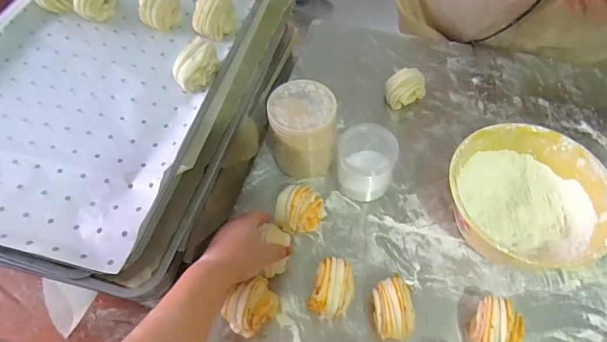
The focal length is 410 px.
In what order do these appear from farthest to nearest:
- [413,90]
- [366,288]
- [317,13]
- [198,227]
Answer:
[317,13]
[413,90]
[198,227]
[366,288]

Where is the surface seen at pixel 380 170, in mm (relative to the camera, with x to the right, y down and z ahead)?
(111, 0, 597)

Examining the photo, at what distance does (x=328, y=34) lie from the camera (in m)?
0.850

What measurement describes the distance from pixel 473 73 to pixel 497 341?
0.490 meters

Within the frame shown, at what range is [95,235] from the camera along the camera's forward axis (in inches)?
18.34

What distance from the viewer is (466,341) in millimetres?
506

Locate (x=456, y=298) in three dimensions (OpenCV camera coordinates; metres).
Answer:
(0.199, 0.166, 0.540)

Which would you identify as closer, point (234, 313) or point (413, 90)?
point (234, 313)

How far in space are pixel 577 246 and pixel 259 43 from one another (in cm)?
53.6

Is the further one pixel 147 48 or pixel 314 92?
pixel 147 48

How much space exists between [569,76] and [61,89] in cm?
86.0

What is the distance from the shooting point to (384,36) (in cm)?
84.8

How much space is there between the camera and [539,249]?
538 millimetres

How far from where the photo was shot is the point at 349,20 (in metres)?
2.258

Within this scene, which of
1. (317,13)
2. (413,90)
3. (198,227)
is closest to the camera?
(198,227)

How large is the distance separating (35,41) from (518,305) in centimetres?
83.1

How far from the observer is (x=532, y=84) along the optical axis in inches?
29.61

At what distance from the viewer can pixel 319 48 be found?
0.821 m

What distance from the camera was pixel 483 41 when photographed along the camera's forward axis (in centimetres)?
80.4

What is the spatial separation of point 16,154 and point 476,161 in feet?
2.075

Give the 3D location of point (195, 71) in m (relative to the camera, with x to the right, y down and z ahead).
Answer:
(-0.151, -0.139, 0.579)

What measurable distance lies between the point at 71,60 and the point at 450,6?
2.225ft
